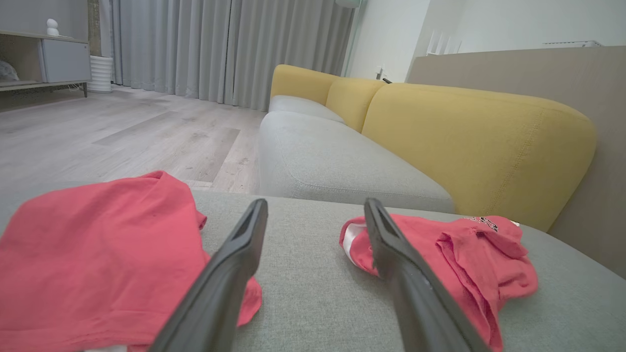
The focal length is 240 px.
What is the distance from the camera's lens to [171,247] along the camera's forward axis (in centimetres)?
18.3

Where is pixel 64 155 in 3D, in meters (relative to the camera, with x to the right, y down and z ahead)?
(-1.198, -0.099, 1.129)

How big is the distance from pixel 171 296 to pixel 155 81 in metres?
3.858

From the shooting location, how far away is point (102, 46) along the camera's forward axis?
267.9cm

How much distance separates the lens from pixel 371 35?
260.3 centimetres

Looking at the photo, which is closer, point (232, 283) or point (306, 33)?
point (232, 283)

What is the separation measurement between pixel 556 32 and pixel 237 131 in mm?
2160

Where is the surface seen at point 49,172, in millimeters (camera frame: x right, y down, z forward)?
(-1122, -18, 981)

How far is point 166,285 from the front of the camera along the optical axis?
162 millimetres

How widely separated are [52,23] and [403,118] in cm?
289.6

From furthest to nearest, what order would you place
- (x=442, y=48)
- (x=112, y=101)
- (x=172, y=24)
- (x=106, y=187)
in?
(x=172, y=24), (x=112, y=101), (x=442, y=48), (x=106, y=187)

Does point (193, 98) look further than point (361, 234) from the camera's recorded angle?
Yes

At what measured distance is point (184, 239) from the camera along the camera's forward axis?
19.1 cm

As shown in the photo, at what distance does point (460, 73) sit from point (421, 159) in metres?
0.676

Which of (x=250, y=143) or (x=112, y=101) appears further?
(x=112, y=101)

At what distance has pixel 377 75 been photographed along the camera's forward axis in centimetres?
229.8

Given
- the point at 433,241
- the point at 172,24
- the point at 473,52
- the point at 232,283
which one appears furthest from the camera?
the point at 172,24

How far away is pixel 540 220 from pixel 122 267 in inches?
39.68

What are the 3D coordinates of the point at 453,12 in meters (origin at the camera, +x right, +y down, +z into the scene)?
(0.976, -1.141, 1.684)

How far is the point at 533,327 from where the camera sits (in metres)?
0.237

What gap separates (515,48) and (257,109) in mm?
2968

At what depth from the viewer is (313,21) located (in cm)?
326.5

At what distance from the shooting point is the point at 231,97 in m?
3.443
